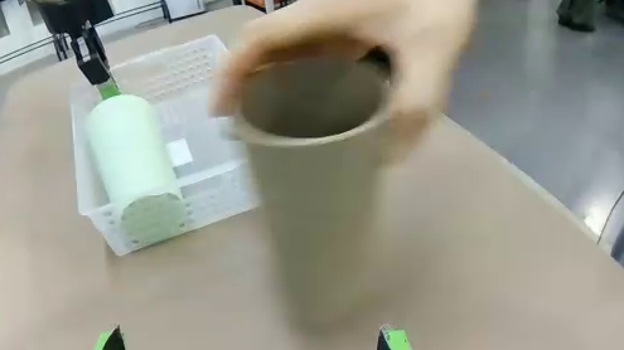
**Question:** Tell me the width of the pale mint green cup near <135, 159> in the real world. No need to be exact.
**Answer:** 7 cm, roughly.

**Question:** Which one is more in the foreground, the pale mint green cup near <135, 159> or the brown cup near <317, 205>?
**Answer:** Pretty sure it's the brown cup.

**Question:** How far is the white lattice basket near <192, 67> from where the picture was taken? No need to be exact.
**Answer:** About 62 cm.

